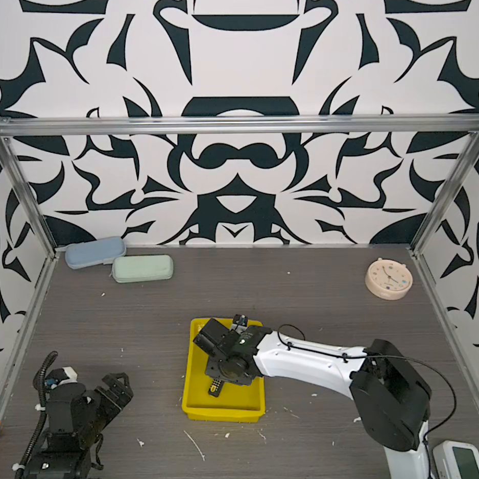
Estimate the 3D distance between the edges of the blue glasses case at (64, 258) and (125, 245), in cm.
18.4
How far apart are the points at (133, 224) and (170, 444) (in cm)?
67.5
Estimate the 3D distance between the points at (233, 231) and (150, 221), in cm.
26.2
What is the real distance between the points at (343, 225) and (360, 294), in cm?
24.0
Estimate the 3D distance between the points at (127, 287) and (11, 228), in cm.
35.3
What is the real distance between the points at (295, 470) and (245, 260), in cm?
62.8
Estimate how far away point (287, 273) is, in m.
1.169
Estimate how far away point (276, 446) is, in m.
0.855
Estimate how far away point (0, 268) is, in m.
1.025
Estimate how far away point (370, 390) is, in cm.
49.1
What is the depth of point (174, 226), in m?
1.225
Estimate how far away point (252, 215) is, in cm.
117.6
